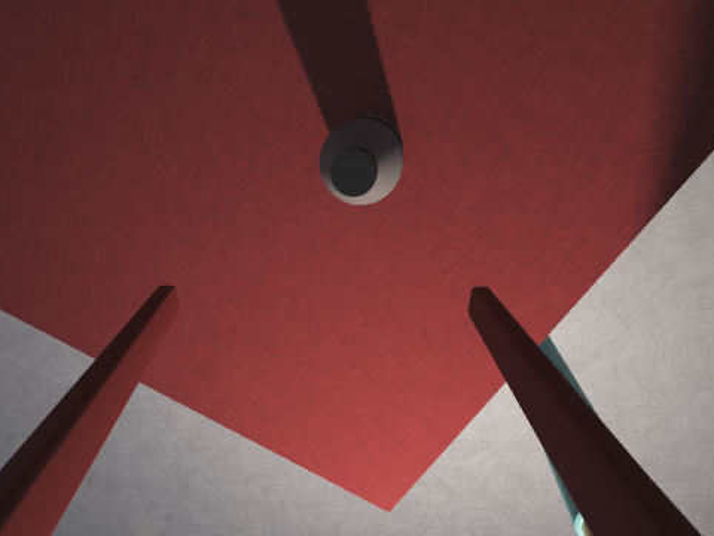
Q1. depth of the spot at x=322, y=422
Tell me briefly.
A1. It's 52.4 cm away.

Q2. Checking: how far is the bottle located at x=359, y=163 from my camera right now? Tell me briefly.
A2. Close to 25.8 cm.

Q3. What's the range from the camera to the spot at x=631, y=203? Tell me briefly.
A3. The camera is 38.9 cm from the spot at x=631, y=203.

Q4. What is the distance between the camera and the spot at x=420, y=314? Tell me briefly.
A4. About 45.2 cm from the camera.

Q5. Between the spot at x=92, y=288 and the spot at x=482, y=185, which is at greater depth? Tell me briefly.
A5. The spot at x=92, y=288, by depth.

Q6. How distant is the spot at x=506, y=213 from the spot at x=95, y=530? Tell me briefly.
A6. My estimate is 228.1 cm.

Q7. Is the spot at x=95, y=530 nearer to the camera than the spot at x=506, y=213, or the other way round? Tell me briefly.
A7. Pretty sure it's the spot at x=506, y=213.

